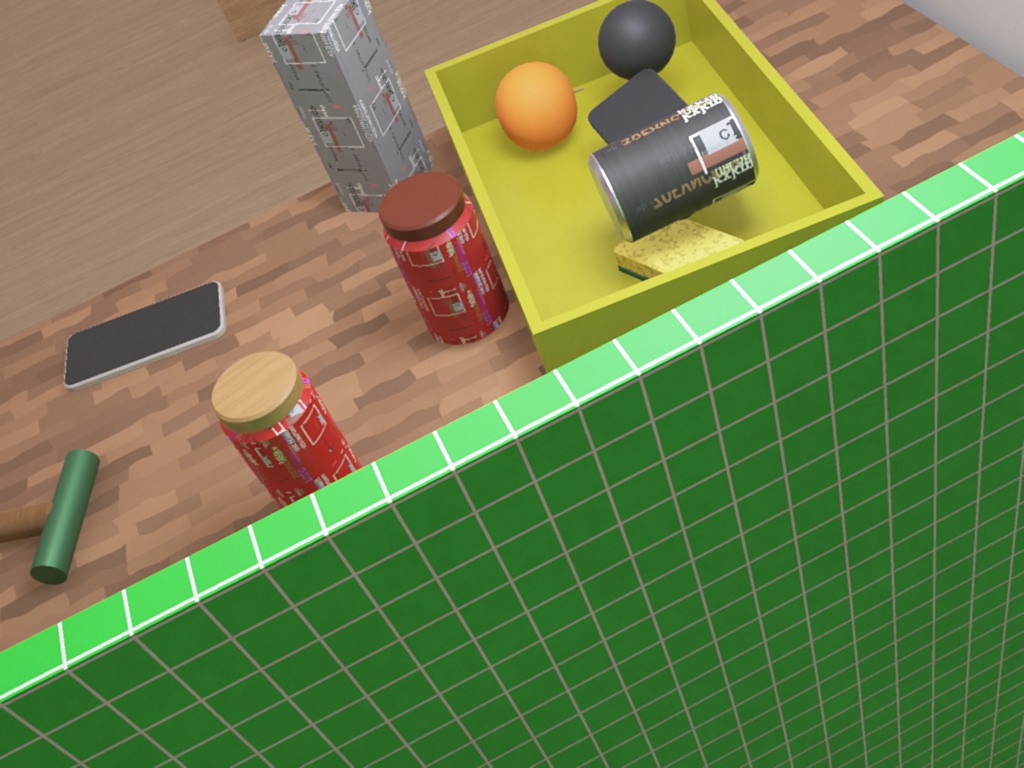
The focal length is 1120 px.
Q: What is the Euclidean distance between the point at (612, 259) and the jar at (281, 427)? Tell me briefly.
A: The point at (612, 259) and the jar at (281, 427) are 0.327 meters apart.
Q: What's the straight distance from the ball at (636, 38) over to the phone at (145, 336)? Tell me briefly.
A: The distance of the ball at (636, 38) from the phone at (145, 336) is about 0.501 meters.
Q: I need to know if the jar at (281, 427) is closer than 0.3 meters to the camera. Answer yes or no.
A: No.
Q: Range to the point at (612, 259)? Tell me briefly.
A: The point at (612, 259) appears at a camera distance of 0.913 meters.
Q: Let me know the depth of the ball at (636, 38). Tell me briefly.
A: Seen from the camera, the ball at (636, 38) lies at a depth of 0.932 meters.
